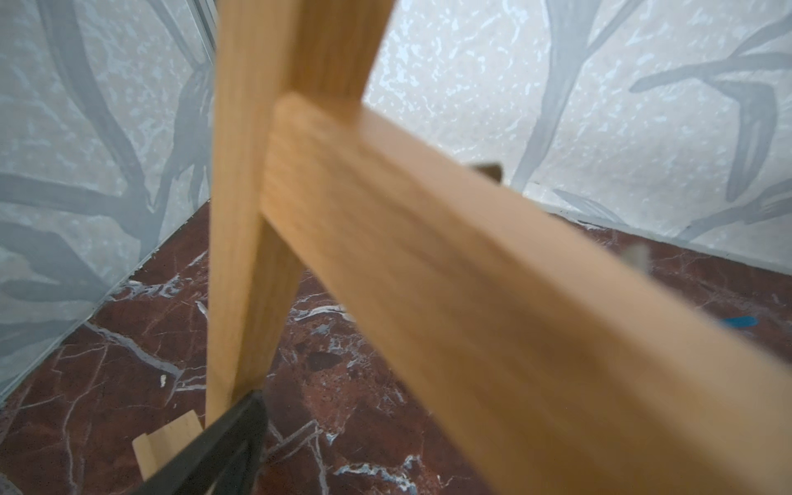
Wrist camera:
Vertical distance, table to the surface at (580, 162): 4.4 centimetres
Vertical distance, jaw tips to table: 12.8 centimetres
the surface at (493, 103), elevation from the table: 8.6 centimetres
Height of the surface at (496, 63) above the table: 12.2 centimetres
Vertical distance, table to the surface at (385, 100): 6.5 centimetres
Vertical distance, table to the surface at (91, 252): 0.0 centimetres
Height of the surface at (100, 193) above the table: 3.4 centimetres
